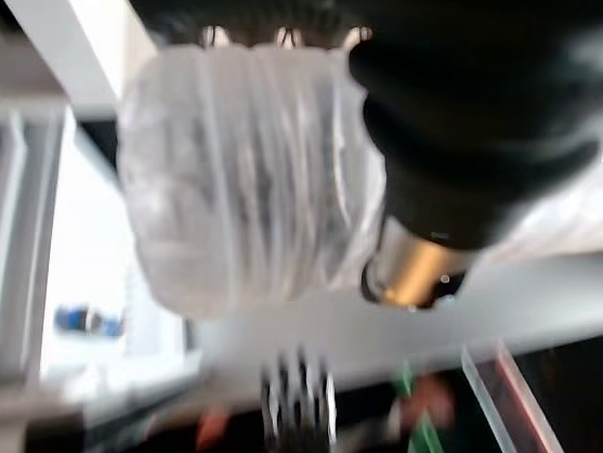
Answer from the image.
Of the point at column 238, row 293 and the point at column 303, row 2, the one with the larger depth is the point at column 238, row 293.
Straight-line distance, the point at column 528, row 194 to the point at column 257, row 302: 8.3 cm.
Measured from the camera, the closer of the point at column 257, row 302 and the point at column 528, row 194 is the point at column 528, row 194.
From where the picture was taken, the point at column 199, row 221 is about 9.9 cm away.
Looking through the camera, the point at column 272, row 298 is about 11.6 cm away.
The point at column 527, row 15 lies at roughly 4.3 cm from the camera.
The direct distance between the point at column 303, row 2 and the point at column 199, row 221 works out to 6.1 cm.
